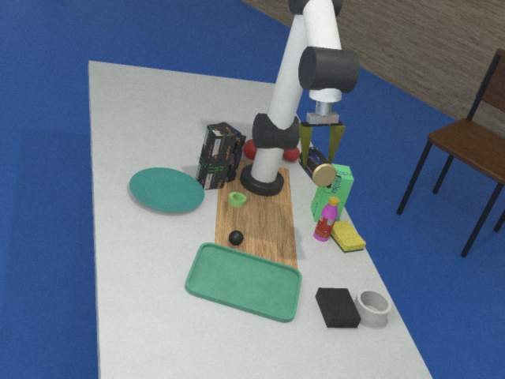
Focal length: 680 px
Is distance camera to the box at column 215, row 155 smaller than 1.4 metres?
No
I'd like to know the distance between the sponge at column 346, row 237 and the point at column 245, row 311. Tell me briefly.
roughly 0.46 metres
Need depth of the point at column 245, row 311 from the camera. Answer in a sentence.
I'd say 1.69 metres.
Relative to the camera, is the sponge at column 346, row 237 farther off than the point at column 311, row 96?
Yes
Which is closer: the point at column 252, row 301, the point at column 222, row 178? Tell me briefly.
Looks like the point at column 252, row 301.
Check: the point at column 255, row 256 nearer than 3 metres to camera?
Yes
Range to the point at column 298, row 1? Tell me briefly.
Roughly 1.81 metres.
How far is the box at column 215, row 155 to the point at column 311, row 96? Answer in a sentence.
They're about 0.43 metres apart.
